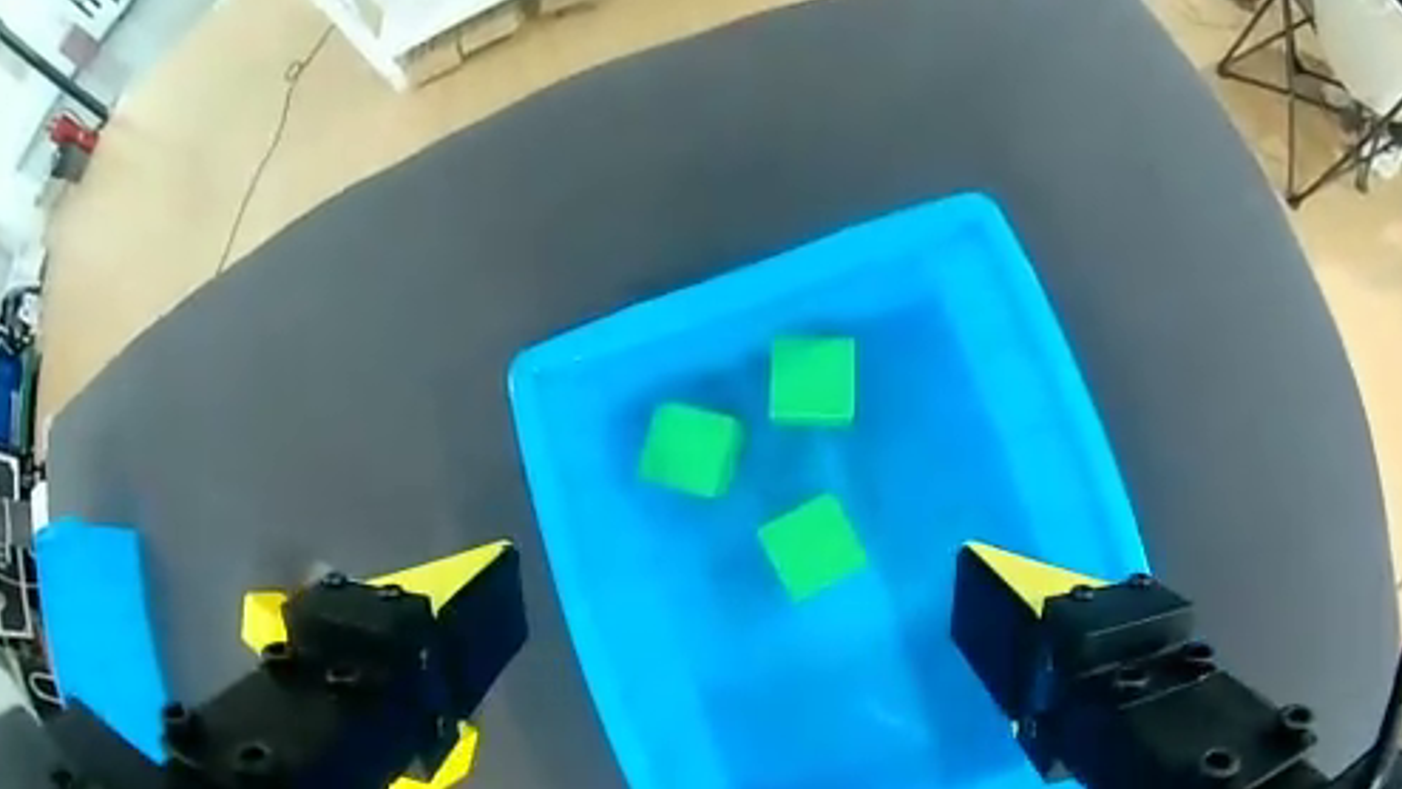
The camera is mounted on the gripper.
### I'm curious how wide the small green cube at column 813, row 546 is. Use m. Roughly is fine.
~0.03 metres.

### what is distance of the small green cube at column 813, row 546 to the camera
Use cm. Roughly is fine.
~19 centimetres.

